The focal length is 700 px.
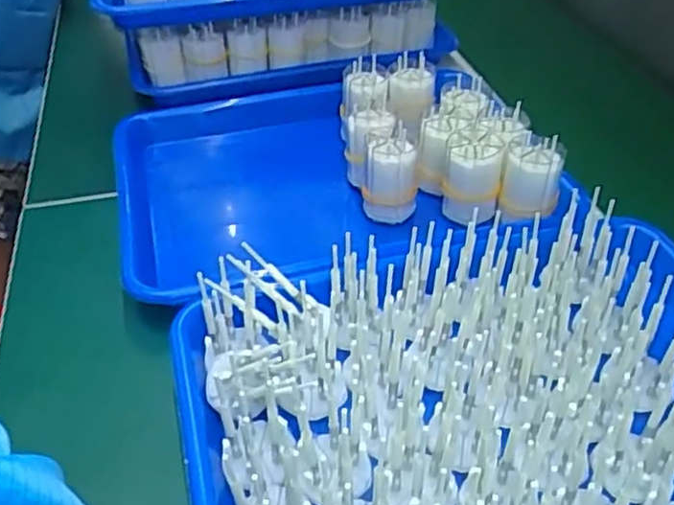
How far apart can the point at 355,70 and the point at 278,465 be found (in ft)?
1.24

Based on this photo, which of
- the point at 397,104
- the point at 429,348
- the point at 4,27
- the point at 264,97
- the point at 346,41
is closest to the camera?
the point at 429,348

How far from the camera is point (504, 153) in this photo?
19.88 inches

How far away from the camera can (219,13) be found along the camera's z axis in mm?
651

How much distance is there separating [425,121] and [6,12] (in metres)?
0.65

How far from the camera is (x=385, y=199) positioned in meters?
0.52

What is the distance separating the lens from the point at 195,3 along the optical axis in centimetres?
62.7

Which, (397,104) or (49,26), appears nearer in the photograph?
(397,104)

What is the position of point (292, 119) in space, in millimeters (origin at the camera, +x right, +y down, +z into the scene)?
(-40, -122, 642)

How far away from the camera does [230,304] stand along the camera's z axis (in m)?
0.41

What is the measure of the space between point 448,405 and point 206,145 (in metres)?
0.36

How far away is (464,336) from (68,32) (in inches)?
30.64

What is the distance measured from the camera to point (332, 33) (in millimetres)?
716

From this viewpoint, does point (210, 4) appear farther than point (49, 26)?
No

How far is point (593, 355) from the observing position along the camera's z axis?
0.40 m

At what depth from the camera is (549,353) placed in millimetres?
408

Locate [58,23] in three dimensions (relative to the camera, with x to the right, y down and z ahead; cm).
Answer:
(-37.3, -30.7, 94.3)

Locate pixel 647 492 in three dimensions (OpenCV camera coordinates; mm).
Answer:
(151, 116, 342)

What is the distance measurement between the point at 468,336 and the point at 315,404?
96mm

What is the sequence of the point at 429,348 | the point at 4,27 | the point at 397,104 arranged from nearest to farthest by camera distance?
the point at 429,348 < the point at 397,104 < the point at 4,27

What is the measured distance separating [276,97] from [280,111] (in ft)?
0.05

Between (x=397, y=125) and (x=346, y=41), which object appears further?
(x=346, y=41)

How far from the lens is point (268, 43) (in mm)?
699
